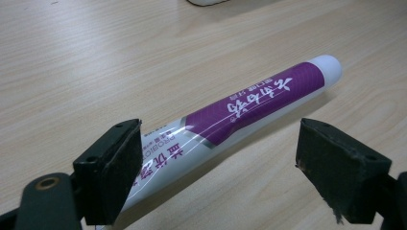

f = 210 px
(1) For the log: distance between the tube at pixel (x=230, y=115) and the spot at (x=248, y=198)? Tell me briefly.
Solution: About 0.053 m, straight-line.
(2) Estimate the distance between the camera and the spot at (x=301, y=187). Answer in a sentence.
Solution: The camera is 0.132 m from the spot at (x=301, y=187).
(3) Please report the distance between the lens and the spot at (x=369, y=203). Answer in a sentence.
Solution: The spot at (x=369, y=203) sits about 0.063 m away.
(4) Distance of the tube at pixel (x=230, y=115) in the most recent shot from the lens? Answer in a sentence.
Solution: That's 0.135 m.
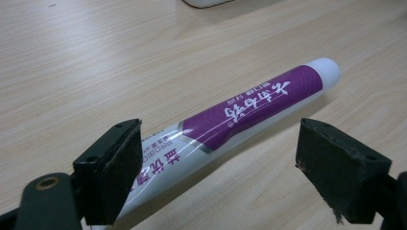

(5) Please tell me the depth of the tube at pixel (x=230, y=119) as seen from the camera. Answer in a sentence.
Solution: I'd estimate 0.135 m.
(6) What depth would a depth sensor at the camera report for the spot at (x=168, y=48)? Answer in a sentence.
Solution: The camera is 0.215 m from the spot at (x=168, y=48).
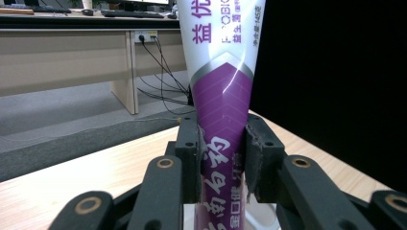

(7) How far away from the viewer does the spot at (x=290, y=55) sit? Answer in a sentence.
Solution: Its depth is about 0.831 m.
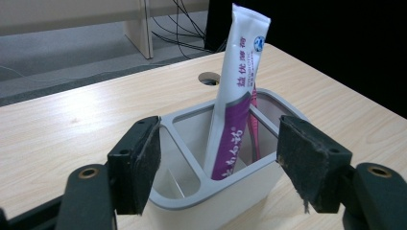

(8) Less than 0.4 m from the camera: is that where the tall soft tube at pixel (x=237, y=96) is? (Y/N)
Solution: Y.
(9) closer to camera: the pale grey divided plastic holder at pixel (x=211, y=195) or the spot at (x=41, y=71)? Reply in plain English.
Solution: Looks like the pale grey divided plastic holder at pixel (x=211, y=195).
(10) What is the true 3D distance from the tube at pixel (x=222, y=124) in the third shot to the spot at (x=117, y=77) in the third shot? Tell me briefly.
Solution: Somewhere around 1.590 m.
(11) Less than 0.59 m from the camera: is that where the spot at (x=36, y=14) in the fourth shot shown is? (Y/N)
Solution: N.
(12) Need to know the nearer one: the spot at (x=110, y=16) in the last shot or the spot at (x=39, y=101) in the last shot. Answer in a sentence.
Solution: I'd say the spot at (x=39, y=101) in the last shot.
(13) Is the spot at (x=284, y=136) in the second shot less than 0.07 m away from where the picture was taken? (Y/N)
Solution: N.
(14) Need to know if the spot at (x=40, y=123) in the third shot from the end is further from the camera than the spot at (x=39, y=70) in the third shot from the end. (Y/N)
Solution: N.
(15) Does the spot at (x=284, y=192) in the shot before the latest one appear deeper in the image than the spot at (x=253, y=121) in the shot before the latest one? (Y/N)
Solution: N.
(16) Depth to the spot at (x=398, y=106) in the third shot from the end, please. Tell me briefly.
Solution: Looks like 0.178 m.
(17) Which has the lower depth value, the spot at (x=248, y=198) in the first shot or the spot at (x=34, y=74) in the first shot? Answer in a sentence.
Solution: The spot at (x=248, y=198) in the first shot sits closer.
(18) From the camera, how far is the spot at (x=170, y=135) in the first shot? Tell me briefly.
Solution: Roughly 0.131 m.
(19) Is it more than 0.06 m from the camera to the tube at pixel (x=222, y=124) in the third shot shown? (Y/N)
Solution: Y.
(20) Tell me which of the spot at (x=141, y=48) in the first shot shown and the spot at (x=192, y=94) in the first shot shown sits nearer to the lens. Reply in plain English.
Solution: The spot at (x=192, y=94) in the first shot shown, I think.
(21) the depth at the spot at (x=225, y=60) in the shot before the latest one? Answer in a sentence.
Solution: Its depth is about 0.086 m.
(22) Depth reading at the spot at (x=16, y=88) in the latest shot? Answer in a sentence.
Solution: The spot at (x=16, y=88) in the latest shot sits about 1.290 m away.
